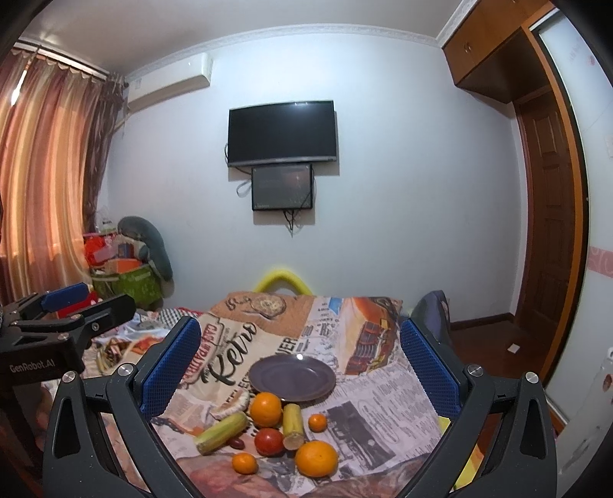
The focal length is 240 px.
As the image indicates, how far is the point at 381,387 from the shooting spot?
431mm

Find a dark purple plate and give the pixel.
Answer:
(292, 376)

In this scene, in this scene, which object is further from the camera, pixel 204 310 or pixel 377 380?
pixel 204 310

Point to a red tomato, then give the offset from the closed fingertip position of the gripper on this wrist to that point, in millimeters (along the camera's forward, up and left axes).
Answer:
(269, 441), offset (143, -245, 46)

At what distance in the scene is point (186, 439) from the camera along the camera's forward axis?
0.894 feet

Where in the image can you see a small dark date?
(236, 443)

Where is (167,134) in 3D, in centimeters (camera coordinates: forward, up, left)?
(151.9, 96.0, 106.2)

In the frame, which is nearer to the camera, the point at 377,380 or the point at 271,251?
the point at 377,380

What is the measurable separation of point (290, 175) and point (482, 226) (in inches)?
58.93

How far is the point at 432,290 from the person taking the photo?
1.549 meters

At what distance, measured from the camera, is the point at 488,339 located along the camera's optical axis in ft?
4.417

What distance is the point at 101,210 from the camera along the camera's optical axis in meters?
1.532

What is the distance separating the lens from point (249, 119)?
4.561 ft

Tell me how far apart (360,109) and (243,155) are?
34.17 inches

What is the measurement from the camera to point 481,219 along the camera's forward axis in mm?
1426

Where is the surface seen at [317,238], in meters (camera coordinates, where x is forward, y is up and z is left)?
(1.558, 0.104, -0.117)

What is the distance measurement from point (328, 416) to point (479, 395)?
1.361 feet

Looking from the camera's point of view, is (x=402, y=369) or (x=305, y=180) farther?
(x=305, y=180)

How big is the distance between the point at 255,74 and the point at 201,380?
1.887 meters

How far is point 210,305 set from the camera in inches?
66.91
